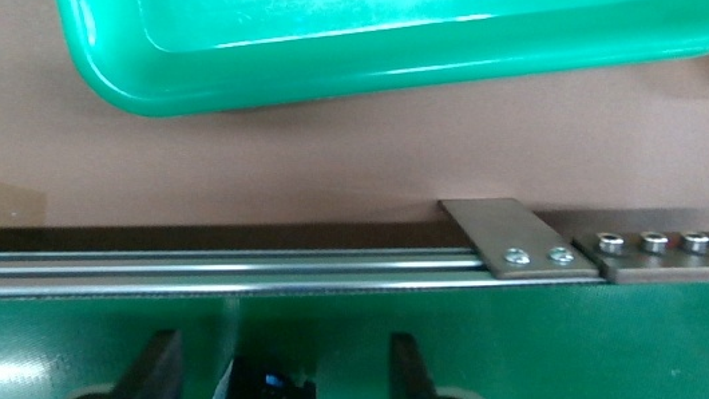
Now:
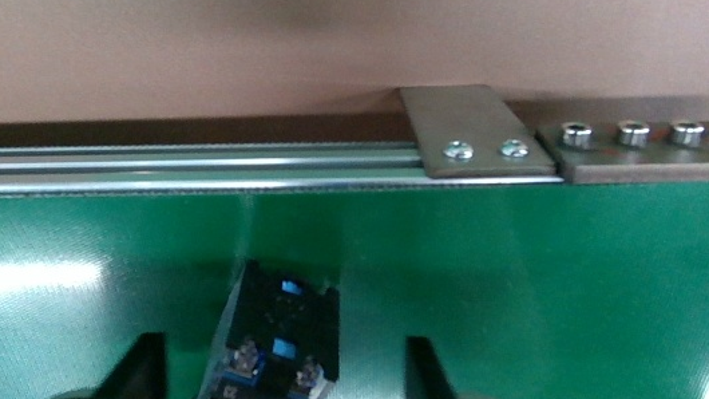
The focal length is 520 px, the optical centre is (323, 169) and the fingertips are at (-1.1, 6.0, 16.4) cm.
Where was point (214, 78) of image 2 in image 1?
[278, 190]
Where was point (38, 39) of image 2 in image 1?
[123, 154]
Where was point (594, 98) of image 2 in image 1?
[601, 209]
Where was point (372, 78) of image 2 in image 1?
[415, 191]
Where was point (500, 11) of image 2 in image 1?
[524, 139]
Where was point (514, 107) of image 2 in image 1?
[543, 218]
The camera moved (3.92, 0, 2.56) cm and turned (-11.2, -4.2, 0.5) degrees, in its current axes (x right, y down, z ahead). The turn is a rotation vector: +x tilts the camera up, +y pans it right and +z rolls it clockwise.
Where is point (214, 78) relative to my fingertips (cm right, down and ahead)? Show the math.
In image 1: (278, 190)
Lens distortion: small
Without the rotation = (278, 190) rotated by (11.2, 4.2, -0.5) degrees = (316, 88)
Shift in x = 316 - 214 = 102 px
Pixels from centre = 316 - 323 = -7 px
Depth = (focal length × move right - pixels from centre × move ahead) / shift = (520 × 3.92 - (-7) × 2.56) / 102 = (2038.4 - (-17.92)) / 102 = 2056.32 / 102 = 20.2 cm
Right of the camera = (x - centre x) × depth / focal length = (214 - 323) × 20.2 / 520 = -4.2 cm
Down from the camera = (y - centre y) × depth / focal length = (78 - 169) × 20.2 / 520 = -3.5 cm
Offset = (right, down, depth) - fingertips = (-4.2, -3.5, 20.2) - (-1.1, 6.0, 16.4) = (-3.1, -9.5, 3.8) cm
Between the fingers? no
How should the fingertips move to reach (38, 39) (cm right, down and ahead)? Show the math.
In image 1: (123, 154)
Lens distortion: small
Without the rotation = (123, 154) rotated by (11.2, 4.2, -0.5) degrees = (161, 54)
Shift in x = 161 - 38 = 123 px
Pixels from centre = 161 - 323 = -162 px
Depth = (focal length × move right - pixels from centre × move ahead) / shift = (520 × 3.92 - (-162) × 2.56) / 123 = (2038.4 - (-414.72)) / 123 = 2453.12 / 123 = 19.9 cm
Right of the camera ≈ -11.0 cm
Down from the camera ≈ -5.1 cm
Offset = (right, down, depth) - fingertips = (-11.0, -5.1, 19.9) - (-1.1, 6.0, 16.4) = (-9.9, -11.1, 3.5) cm
Between the fingers? no
